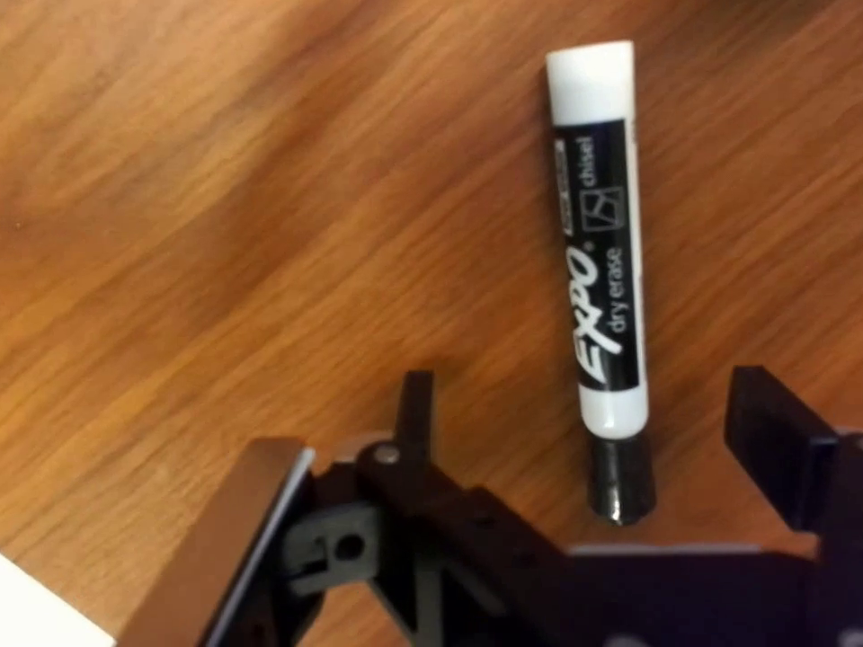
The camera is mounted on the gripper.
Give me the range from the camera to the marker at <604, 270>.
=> approximately 14.1cm
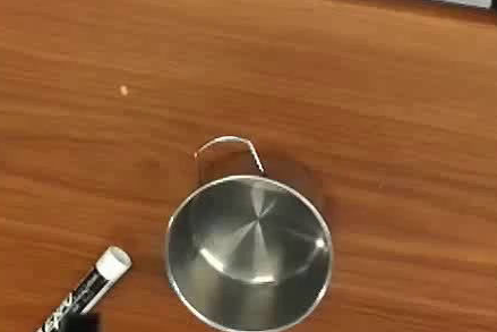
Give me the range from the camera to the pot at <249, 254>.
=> approximately 51.9cm
